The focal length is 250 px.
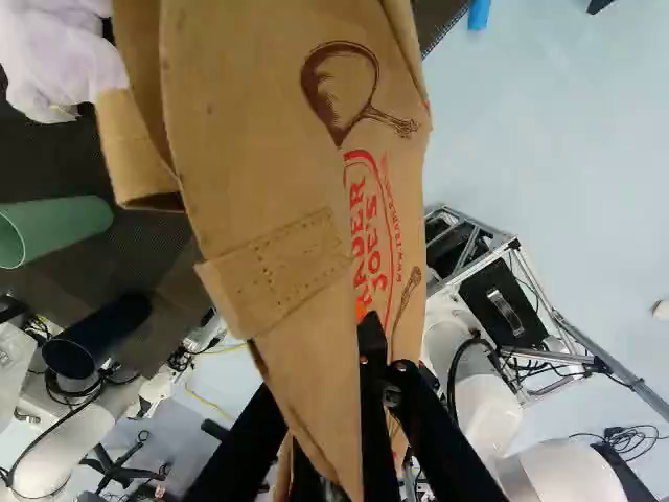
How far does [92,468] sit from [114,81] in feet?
8.728

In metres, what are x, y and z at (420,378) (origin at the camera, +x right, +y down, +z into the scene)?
(0.037, 0.056, 0.118)

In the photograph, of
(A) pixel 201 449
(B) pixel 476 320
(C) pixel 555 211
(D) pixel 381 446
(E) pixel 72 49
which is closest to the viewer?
(D) pixel 381 446

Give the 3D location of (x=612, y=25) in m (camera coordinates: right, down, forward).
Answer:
(0.993, -0.866, 0.841)

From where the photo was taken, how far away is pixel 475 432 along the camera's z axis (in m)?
0.411

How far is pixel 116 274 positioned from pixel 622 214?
186.6 cm

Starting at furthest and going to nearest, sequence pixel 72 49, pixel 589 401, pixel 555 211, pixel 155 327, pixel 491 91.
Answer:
pixel 589 401 → pixel 555 211 → pixel 491 91 → pixel 155 327 → pixel 72 49

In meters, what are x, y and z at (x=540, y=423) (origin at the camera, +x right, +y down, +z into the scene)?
(1.290, 1.065, 1.586)

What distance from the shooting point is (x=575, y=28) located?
0.852m

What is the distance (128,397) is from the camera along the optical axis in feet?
2.610

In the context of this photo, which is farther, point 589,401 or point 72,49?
point 589,401

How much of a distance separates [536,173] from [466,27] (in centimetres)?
62.1

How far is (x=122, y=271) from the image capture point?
517mm

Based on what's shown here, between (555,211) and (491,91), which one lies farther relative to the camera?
(555,211)

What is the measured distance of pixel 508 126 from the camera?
3.216 ft

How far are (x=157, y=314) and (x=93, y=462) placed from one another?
2157mm

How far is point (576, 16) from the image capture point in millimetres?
837

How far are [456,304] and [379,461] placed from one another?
617mm

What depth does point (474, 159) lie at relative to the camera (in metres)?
1.027

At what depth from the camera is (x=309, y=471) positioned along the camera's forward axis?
0.082 metres

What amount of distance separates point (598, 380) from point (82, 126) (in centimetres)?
243.7

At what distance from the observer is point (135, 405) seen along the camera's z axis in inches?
32.19
